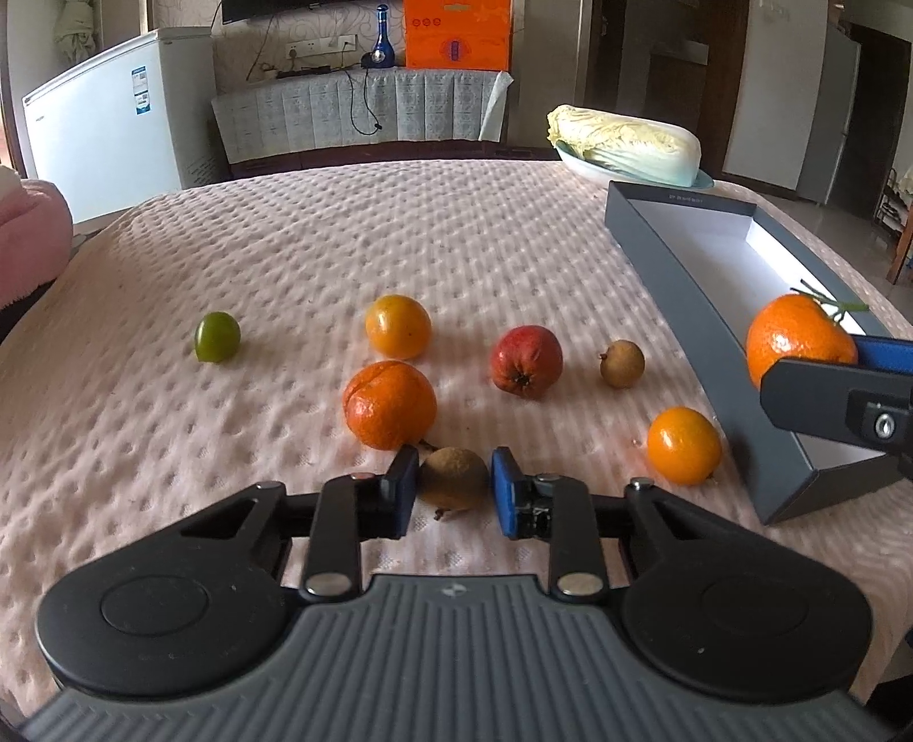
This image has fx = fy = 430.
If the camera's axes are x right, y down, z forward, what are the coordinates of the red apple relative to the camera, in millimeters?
(32, 0, 188)
